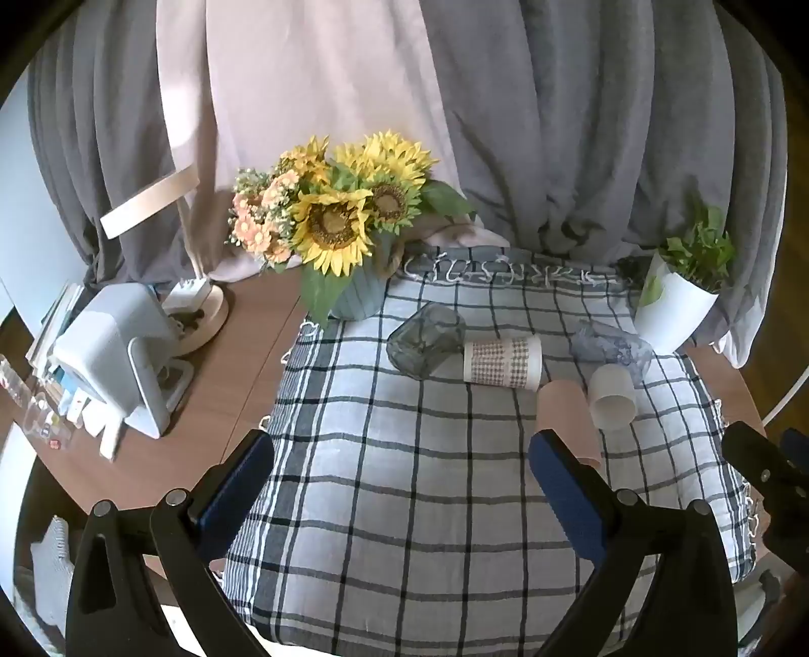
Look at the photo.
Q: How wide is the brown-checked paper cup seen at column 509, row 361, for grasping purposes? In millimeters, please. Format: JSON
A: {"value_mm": 57}
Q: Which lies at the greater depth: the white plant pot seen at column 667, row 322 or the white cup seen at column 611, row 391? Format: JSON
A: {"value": "white plant pot"}
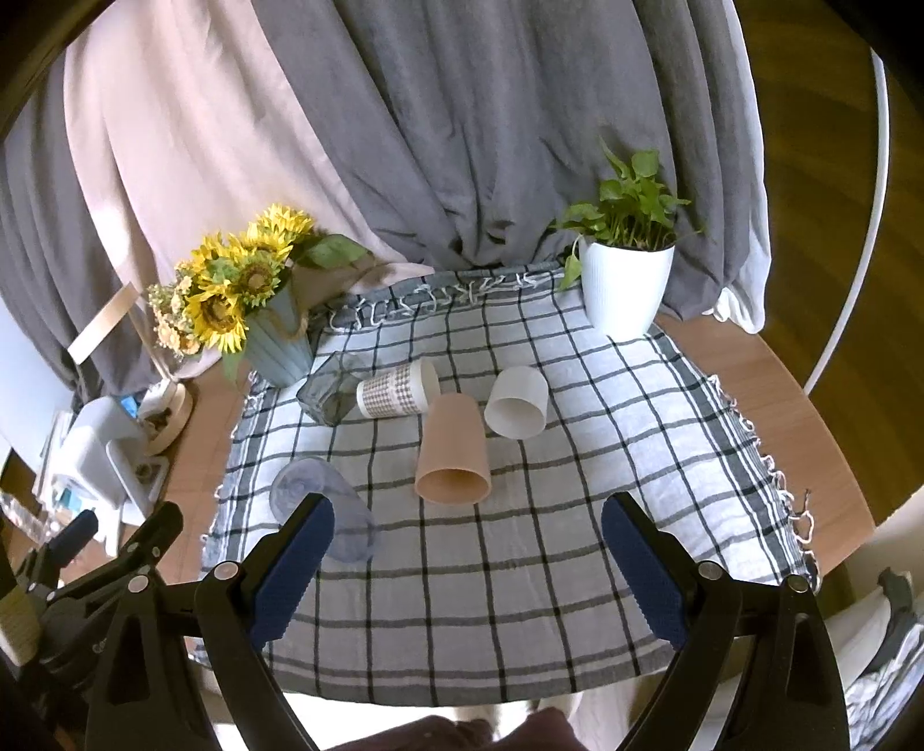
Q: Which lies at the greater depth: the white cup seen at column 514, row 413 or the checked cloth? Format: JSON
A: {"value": "white cup"}
